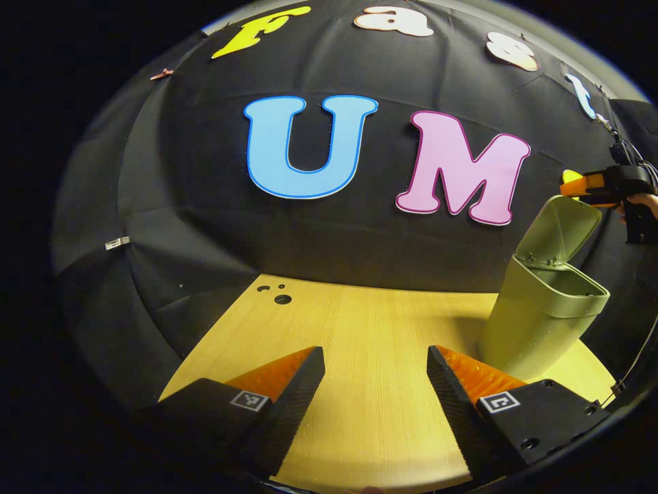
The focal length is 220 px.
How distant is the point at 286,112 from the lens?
41.6 centimetres

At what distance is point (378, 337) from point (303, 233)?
36.5 centimetres

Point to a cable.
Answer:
(656, 322)

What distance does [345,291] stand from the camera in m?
0.702

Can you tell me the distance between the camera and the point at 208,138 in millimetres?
465

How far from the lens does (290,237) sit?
612 millimetres

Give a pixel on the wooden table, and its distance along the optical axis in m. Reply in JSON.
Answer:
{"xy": [371, 329], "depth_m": 0.518}

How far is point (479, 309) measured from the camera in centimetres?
55.6

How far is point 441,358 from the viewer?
10.8 centimetres

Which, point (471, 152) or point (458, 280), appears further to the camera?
point (458, 280)

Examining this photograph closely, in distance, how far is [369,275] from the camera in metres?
0.658

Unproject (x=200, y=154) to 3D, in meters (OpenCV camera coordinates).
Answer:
(-0.378, -0.289, 0.490)

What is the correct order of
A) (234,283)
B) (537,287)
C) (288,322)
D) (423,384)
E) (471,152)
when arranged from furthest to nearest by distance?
(234,283) → (288,322) → (471,152) → (423,384) → (537,287)

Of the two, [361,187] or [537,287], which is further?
[361,187]

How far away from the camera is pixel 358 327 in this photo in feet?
1.735

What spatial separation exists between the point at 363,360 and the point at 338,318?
16.7cm

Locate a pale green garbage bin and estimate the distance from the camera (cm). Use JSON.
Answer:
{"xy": [539, 322], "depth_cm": 20.6}

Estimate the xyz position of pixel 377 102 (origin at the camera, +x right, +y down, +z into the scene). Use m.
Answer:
(0.086, -0.369, 0.384)

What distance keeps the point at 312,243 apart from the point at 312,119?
1.206ft

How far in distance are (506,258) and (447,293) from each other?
0.825 ft
